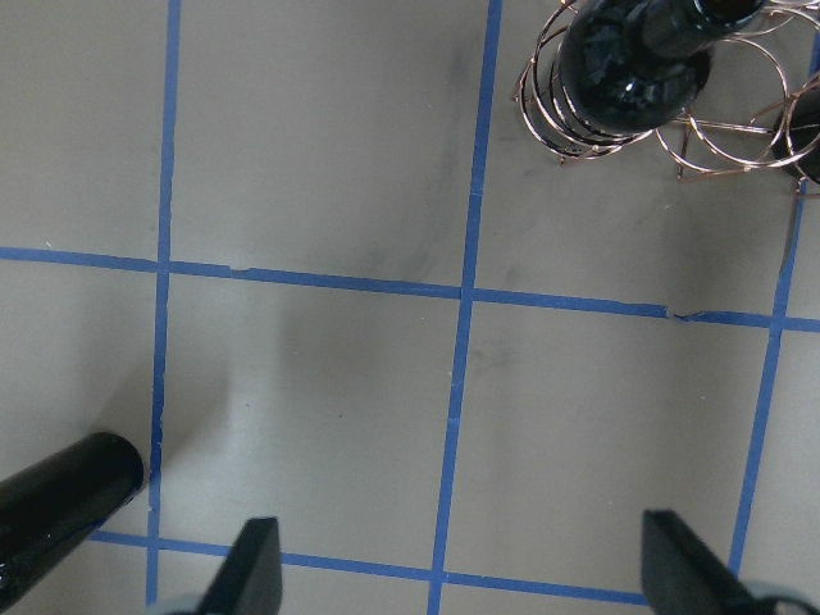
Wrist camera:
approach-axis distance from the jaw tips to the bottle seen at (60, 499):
9.2 in
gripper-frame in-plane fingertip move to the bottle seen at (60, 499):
Left: 9.9 in, down: 3.6 in
